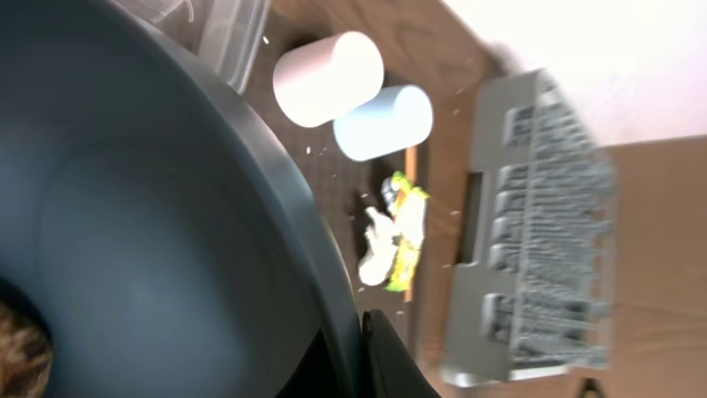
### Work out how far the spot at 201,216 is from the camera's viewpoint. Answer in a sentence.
Measured from the camera, the spot at 201,216 is 11.1 centimeters away.

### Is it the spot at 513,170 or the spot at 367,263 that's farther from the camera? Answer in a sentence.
Depth comparison of the spot at 513,170 and the spot at 367,263: the farther is the spot at 513,170.

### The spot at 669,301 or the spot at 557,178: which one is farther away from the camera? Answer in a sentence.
Between the spot at 669,301 and the spot at 557,178, the one lying at greater depth is the spot at 669,301.

